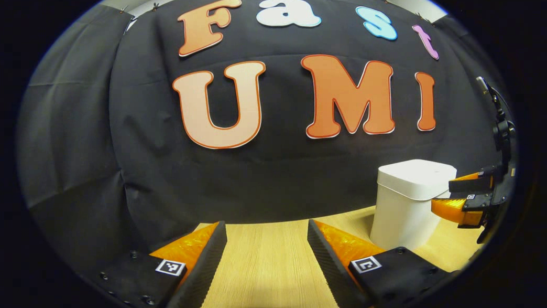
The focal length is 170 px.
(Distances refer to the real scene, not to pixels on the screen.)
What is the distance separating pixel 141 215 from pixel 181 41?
2.506 ft

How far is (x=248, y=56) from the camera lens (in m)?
0.447

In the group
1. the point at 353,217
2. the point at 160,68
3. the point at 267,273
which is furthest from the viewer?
the point at 353,217

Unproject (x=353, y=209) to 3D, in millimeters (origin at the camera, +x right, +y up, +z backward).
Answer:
(334, -258, -606)

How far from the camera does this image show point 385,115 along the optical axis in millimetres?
497

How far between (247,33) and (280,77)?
0.229 meters

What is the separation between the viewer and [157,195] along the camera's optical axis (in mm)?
499

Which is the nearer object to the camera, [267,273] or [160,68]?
[267,273]

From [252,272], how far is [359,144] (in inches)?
22.29

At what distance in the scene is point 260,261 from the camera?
0.408m

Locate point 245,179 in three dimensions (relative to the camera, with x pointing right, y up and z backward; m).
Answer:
(-0.093, -0.097, -0.557)

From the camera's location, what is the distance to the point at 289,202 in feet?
1.906

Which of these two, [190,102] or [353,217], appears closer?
[190,102]

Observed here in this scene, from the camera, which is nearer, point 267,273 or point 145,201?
point 267,273

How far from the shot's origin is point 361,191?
581 millimetres

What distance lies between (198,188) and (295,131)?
41.8cm

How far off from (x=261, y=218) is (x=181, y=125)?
49.0 centimetres

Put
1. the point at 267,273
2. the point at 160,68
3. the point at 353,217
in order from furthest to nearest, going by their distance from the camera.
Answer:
the point at 353,217
the point at 160,68
the point at 267,273

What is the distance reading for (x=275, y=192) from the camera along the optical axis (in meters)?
0.570

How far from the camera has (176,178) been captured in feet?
1.823

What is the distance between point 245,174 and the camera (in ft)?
1.812

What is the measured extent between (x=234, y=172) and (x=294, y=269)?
398 mm

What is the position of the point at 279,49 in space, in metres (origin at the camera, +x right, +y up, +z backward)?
(0.023, 0.378, -0.437)
